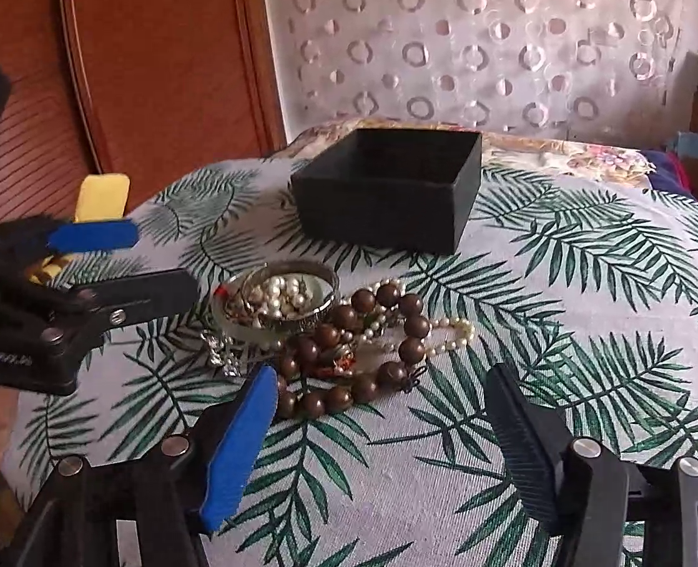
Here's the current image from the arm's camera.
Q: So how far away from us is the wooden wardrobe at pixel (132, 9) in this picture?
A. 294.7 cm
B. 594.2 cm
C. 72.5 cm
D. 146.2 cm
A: C
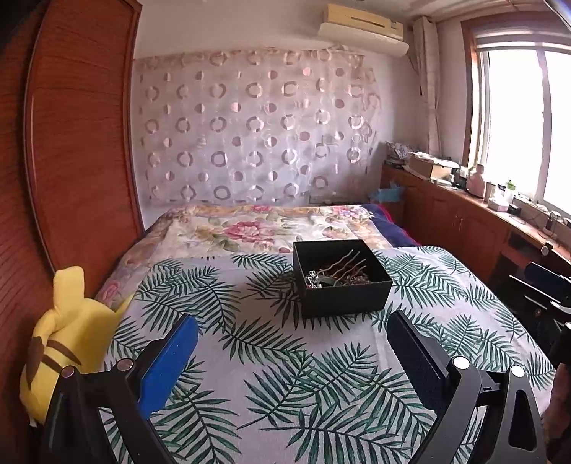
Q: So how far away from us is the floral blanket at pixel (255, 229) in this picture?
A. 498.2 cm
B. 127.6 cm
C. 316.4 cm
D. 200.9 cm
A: B
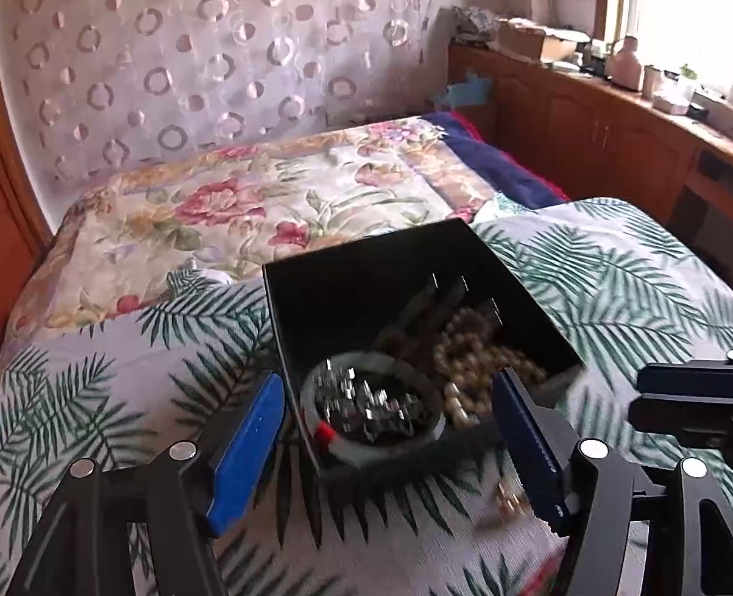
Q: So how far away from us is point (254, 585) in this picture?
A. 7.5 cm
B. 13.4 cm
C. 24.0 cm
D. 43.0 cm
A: B
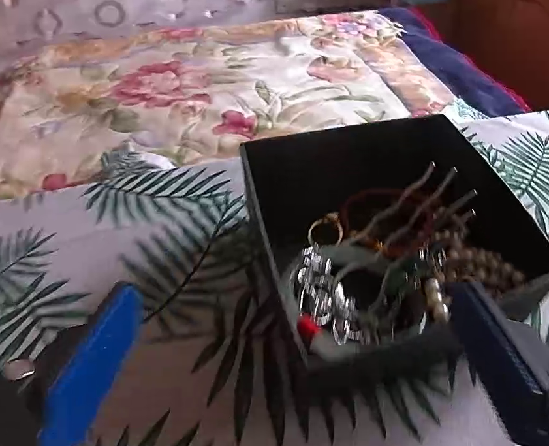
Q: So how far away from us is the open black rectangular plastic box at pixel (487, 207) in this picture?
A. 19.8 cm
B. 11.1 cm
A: A
